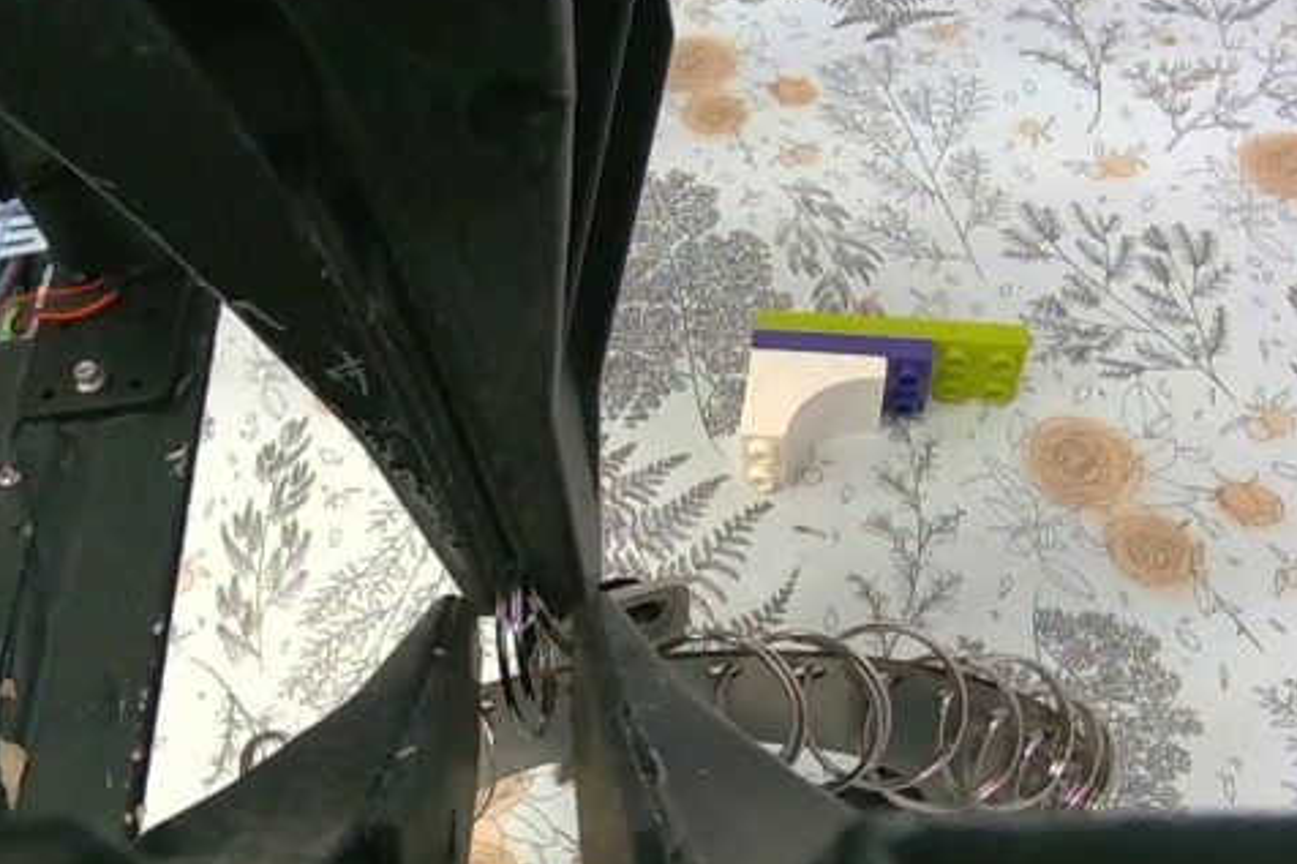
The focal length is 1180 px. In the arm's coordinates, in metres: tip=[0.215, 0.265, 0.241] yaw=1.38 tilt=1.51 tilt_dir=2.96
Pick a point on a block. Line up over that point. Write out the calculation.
Block: at (810, 393)
Where the gripper would land: (522, 618)
Offset right in the image: about 0.069 m
Offset up in the image: about 0.195 m
Image right, in the arm's axes = (cos(yaw), sin(yaw)) = (cos(1.38), sin(1.38)) = (0.190, 0.982)
Image up, in the arm's axes = (-sin(yaw), cos(yaw)) = (-0.982, 0.190)
Move = offset right * image right + offset up * image up = 0.069 * (0.190, 0.982) + 0.195 * (-0.982, 0.190) = (-0.178, 0.105) m
Target = tip + move = (0.215, 0.265) + (-0.178, 0.105) = (0.037, 0.370) m
Distance to move = sqrt((-0.178)^2 + 0.105^2) = 0.207 m
Already lined up (within 0.02 m)? 0.207 >= 0.02, so no
